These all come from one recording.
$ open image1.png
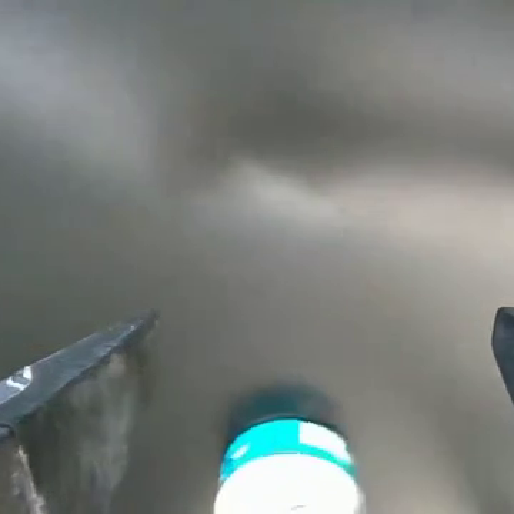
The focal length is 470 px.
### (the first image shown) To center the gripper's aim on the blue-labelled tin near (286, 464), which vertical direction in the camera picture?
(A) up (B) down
(B)

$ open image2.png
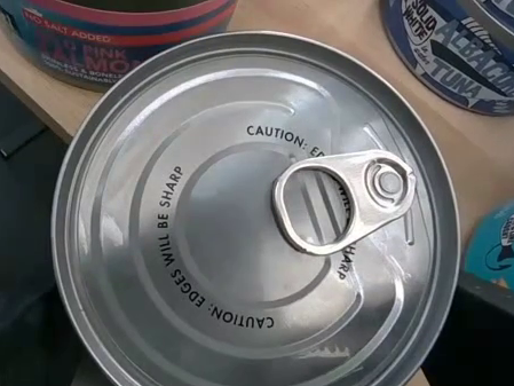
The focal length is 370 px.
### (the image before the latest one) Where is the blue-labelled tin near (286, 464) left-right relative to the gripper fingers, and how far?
17 millimeters left.

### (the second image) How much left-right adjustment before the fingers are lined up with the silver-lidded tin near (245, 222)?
4 millimeters left.

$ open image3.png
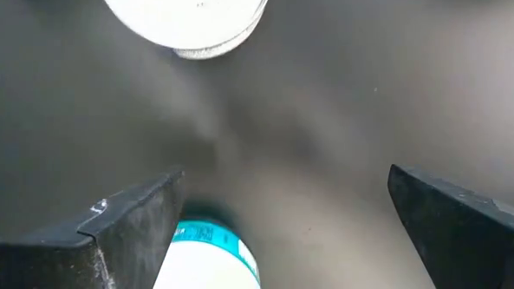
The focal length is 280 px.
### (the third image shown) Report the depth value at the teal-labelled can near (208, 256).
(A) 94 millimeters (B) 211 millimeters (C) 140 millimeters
(C)

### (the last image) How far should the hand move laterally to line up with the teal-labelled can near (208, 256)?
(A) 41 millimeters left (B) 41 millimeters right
(A)

